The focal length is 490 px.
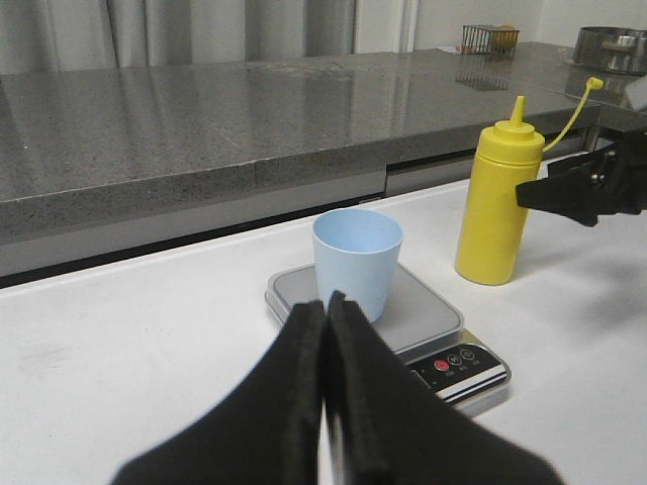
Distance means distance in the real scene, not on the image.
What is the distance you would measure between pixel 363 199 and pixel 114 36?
0.690 meters

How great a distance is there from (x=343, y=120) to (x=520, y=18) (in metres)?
1.112

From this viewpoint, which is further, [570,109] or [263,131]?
[570,109]

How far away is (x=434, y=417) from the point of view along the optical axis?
2.77 inches

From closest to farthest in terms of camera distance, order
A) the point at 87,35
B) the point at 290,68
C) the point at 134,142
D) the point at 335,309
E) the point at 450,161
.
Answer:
the point at 335,309 → the point at 134,142 → the point at 450,161 → the point at 87,35 → the point at 290,68

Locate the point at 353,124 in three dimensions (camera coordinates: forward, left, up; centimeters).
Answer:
(75.3, -4.4, 14.5)

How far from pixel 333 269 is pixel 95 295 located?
0.272 m

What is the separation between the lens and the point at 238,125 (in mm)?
727

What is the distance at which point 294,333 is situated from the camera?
0.102 m

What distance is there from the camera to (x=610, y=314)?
515mm

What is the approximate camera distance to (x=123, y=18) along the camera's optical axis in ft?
3.410

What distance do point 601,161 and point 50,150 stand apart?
0.597 meters

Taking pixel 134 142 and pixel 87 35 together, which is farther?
pixel 87 35

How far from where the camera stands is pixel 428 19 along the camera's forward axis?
1.424m

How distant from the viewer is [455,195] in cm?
76.8

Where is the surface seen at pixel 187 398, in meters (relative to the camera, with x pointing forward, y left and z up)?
(0.399, 0.109, -0.143)

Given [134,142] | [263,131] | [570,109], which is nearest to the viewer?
[134,142]

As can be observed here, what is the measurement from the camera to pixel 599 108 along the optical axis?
36.31 inches

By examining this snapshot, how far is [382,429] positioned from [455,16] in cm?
157.5

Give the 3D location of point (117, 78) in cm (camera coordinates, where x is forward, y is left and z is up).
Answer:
(97.6, 40.4, 27.7)

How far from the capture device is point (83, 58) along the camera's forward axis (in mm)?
1034

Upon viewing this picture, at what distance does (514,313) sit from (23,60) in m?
1.016

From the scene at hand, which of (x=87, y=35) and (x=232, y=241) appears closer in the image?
(x=232, y=241)
